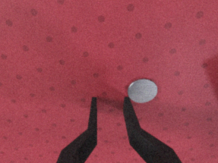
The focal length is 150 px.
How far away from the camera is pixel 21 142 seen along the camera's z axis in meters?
0.157

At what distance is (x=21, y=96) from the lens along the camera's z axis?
12.2 centimetres

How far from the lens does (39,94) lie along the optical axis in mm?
121

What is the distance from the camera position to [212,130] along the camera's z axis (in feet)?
0.493

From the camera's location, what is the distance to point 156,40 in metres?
0.097

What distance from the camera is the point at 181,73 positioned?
113mm

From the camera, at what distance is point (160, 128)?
0.148 metres

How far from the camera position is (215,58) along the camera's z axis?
10.6cm
